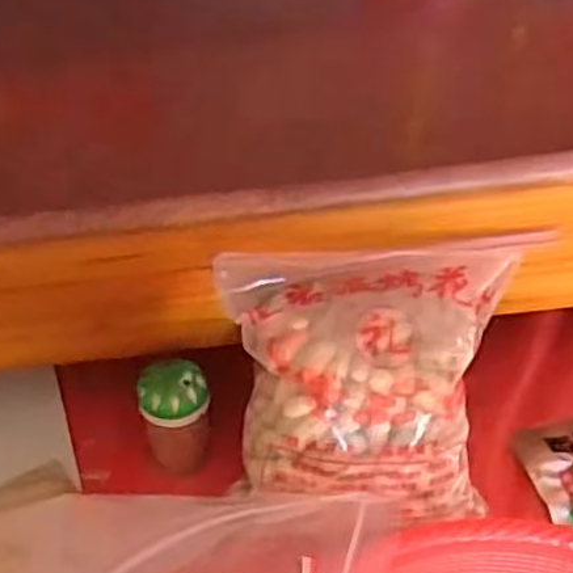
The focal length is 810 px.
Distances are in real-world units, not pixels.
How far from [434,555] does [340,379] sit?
11.0 cm

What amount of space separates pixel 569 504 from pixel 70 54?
687 mm

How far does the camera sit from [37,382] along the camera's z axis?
2.024 feet

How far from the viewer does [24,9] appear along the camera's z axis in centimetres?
86.6

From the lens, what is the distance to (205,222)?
437 mm

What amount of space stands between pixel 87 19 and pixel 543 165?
0.600 metres

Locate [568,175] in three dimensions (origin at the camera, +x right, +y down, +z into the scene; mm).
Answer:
(147, -54, 463)

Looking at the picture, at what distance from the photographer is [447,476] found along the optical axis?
48.8 cm

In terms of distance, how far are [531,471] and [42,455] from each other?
34.2 centimetres

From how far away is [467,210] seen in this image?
46.1 centimetres

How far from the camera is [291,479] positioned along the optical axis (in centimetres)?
46.8

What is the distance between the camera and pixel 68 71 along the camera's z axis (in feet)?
3.036

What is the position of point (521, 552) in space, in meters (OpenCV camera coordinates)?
(0.121, 0.139, 0.415)

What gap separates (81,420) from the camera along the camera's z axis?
0.587 metres

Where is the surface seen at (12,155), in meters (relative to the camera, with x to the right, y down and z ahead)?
(-0.316, -0.145, 0.944)

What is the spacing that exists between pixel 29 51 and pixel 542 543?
725mm

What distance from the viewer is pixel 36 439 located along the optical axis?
0.573 metres
